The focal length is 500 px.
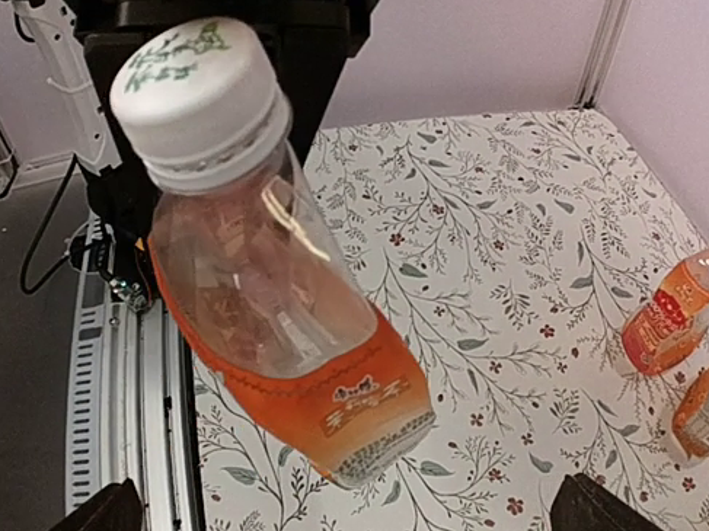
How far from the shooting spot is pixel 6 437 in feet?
1.358

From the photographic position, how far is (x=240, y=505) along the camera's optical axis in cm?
40.0

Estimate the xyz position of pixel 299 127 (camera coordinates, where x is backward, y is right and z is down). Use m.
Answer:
(-0.147, -0.017, -0.042)

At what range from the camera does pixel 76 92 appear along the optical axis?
383mm

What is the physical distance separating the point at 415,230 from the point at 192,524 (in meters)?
0.412

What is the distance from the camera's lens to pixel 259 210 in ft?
0.304

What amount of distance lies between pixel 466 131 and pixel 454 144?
0.042 meters

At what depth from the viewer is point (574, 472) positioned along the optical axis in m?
0.420

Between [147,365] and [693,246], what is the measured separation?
72.6 centimetres

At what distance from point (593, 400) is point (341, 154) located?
45.9 cm

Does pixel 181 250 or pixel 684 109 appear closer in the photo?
pixel 181 250

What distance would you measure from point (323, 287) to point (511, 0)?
0.747 metres

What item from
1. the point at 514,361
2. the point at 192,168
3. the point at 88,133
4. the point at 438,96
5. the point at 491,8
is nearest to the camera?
the point at 192,168

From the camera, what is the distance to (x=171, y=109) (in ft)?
0.244

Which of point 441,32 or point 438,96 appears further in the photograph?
point 438,96

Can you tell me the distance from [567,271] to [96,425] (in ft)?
1.822

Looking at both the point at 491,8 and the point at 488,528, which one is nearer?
the point at 488,528

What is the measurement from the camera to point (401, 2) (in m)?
0.641

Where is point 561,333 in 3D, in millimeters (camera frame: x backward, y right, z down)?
(-515, 229, 76)

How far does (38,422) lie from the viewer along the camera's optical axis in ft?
1.407

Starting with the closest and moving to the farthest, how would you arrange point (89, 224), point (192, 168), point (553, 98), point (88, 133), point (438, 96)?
1. point (192, 168)
2. point (88, 133)
3. point (89, 224)
4. point (438, 96)
5. point (553, 98)

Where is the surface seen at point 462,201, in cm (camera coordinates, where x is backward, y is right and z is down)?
(-63.8, 14.1, -8.4)

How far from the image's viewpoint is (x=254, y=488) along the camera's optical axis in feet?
1.346
